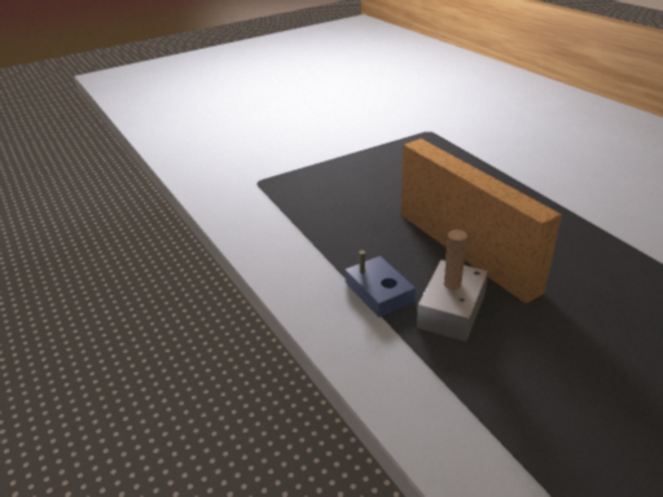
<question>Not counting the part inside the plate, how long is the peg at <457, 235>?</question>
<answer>6.1 cm</answer>
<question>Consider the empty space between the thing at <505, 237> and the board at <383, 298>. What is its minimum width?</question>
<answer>8.9 cm</answer>
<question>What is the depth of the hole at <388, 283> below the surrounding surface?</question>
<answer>1.2 cm</answer>
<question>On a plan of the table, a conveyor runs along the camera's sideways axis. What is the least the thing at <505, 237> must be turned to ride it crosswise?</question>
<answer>30 degrees</answer>
